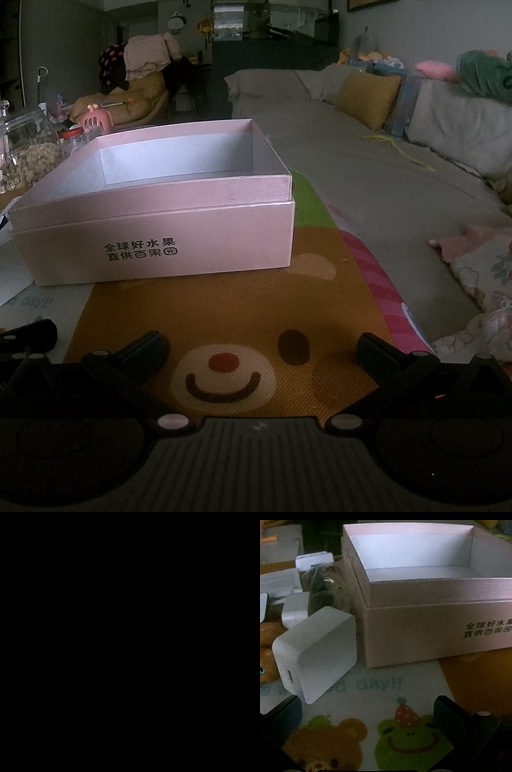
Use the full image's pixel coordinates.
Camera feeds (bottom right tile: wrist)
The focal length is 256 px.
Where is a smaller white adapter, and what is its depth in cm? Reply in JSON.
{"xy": [295, 611], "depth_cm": 19.6}
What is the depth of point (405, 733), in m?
0.145
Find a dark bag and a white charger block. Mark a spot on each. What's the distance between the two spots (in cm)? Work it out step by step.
Dark bag: at (327, 588), depth ≈ 25.6 cm
White charger block: at (318, 657), depth ≈ 15.1 cm
Offset in the image plane ≈ 6.3 cm
Depth offset = 25.6 - 15.1 = 10.5 cm
Distance = √(offset in the image plane² + depth offset²) = √(6.3² + 10.5²) = 12.2 cm
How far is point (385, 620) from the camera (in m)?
0.165
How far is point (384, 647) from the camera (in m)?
0.179
